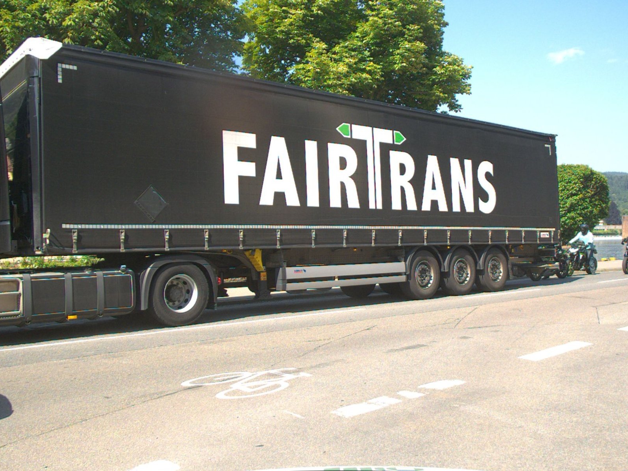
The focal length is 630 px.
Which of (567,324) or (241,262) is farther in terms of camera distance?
(241,262)

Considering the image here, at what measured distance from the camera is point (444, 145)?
1444cm

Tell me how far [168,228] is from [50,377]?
12.5ft

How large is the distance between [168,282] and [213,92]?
310 cm

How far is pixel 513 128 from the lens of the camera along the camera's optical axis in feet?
52.9

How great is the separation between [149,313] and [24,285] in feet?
6.74

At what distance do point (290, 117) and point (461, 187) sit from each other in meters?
4.97

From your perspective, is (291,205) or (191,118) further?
(291,205)

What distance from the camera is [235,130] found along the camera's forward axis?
1095 cm

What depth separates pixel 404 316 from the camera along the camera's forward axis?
10.6m

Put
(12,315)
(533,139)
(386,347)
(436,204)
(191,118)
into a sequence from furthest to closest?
1. (533,139)
2. (436,204)
3. (191,118)
4. (12,315)
5. (386,347)

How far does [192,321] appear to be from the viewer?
1027 cm

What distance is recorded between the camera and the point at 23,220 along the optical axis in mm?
9497

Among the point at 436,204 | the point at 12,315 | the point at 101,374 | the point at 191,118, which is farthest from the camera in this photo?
the point at 436,204

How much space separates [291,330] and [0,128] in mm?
4851

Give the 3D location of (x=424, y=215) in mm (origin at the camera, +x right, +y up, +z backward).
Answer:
(2441, 419, -13882)

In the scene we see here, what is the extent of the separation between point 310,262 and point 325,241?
1.87 ft

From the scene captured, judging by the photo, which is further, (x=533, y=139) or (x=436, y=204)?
(x=533, y=139)

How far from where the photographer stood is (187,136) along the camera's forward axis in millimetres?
10365

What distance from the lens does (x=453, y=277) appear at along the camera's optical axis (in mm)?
14416

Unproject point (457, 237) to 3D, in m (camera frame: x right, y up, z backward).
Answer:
(3.26, -0.05, -14.29)

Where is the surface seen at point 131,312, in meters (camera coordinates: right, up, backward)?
(-2.86, -1.15, -10.10)

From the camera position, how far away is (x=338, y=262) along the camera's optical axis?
1302 centimetres
